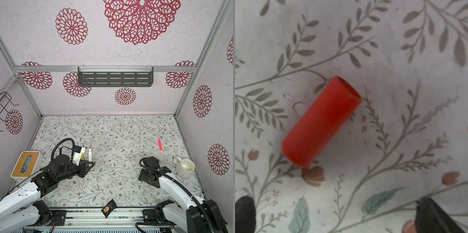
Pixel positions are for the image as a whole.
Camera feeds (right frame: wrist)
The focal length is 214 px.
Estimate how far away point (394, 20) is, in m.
0.091
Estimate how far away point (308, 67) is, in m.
0.099
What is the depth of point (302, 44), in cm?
9.8
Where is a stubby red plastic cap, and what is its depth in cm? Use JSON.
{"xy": [321, 122], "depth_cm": 9.5}
